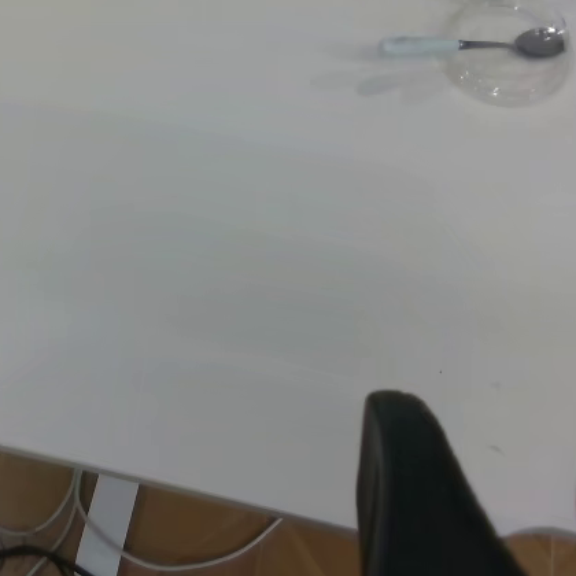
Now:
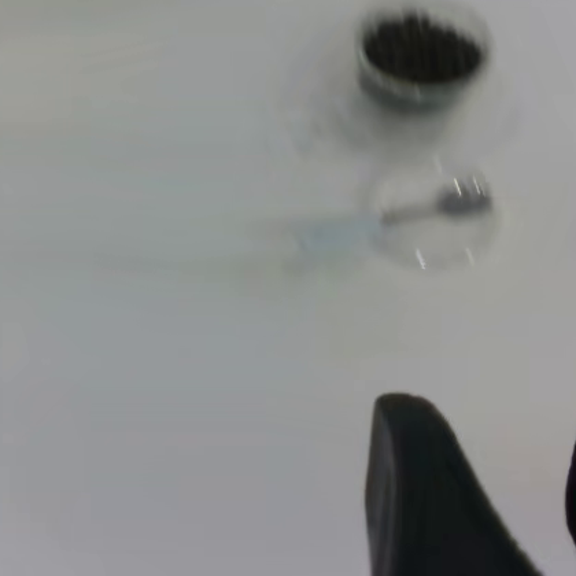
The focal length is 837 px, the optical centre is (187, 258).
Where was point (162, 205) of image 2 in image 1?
[244, 15]
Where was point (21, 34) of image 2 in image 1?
out of view
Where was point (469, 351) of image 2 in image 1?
[530, 175]
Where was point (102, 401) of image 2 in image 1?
[168, 179]
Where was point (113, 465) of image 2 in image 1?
[173, 235]
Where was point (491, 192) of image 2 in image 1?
[570, 37]
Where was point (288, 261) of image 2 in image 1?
[362, 77]
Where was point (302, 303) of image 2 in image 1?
[371, 116]
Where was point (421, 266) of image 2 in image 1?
[493, 95]
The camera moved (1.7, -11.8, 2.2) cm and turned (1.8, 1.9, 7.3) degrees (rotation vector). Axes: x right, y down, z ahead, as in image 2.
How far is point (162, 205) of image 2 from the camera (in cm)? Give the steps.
Match in image 1: (244, 15)
Lens distortion: small
Without the rotation = (244, 15) rotated by (-1.8, -1.9, -7.3) degrees = (187, 40)
Disparity in y = 40 - 205 = -165 px
Pixels from centre = 40 - 258 = -218 px
Depth = (focal length * move down - pixels from centre * move ahead) / disparity = (837 * (-11.8) - (-218) * 2.2) / (-165) = (-9876.6 - (-479.6)) / (-165) = -9397 / (-165) = 57.0 cm
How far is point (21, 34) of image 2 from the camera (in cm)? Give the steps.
Match in image 1: out of view, so can't triangulate
Depth ~ 65.1 cm
